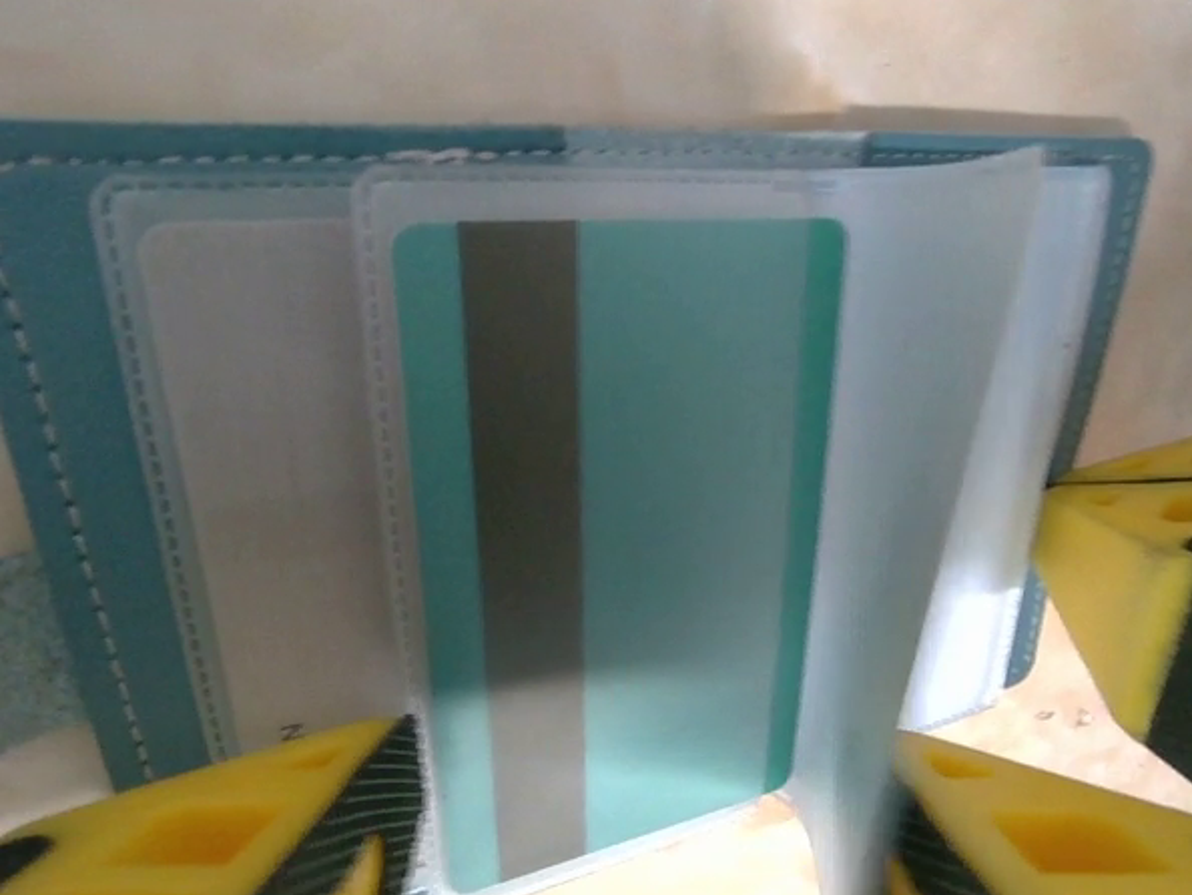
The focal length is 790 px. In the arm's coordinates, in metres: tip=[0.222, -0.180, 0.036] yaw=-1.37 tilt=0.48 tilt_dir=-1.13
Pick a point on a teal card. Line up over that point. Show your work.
Teal card: pixel (693, 530)
Going straight down, the gripper lands at: (571, 677)
Offset right in the picture ≈ 0.019 m
Offset up in the picture ≈ 0.020 m
Picture right, in the arm's axes = (cos(yaw), sin(yaw)) = (cos(-1.37), sin(-1.37)) = (0.199, -0.980)
Picture up, in the arm's axes = (-sin(yaw), cos(yaw)) = (0.980, 0.199)
Move = offset right × picture right + offset up × picture up = 0.019 × (0.199, -0.980) + 0.020 × (0.980, 0.199) = (0.023, -0.015) m
New position = tip + move = (0.222, -0.180) + (0.023, -0.015) = (0.245, -0.195) m
Length of the move = √(0.023² + (-0.015)²) = 0.027 m
Already lined up (within 0.02 m)? 0.027 ≥ 0.02, so no
